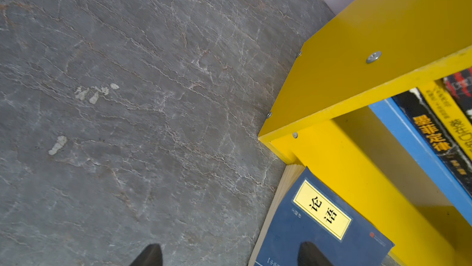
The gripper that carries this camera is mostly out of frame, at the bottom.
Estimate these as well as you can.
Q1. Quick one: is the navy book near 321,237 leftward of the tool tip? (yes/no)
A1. no

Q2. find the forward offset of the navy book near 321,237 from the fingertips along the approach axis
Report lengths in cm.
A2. 11.6 cm

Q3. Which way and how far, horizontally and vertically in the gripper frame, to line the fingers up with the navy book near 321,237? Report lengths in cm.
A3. right: 12.3 cm, down: 13.3 cm

